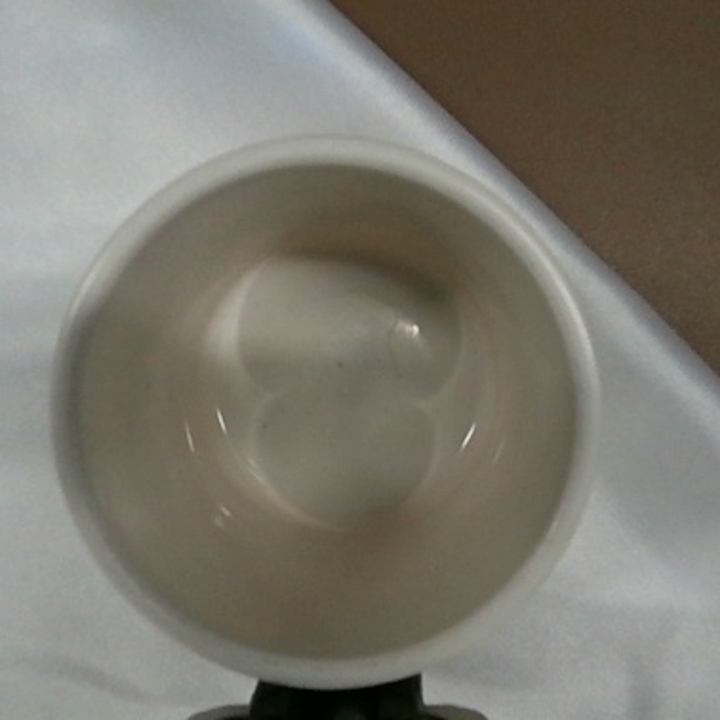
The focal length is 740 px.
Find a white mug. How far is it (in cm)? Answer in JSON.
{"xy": [328, 380], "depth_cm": 17.8}
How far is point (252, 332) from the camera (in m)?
0.174
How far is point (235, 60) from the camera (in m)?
0.220
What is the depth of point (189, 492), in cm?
15.8
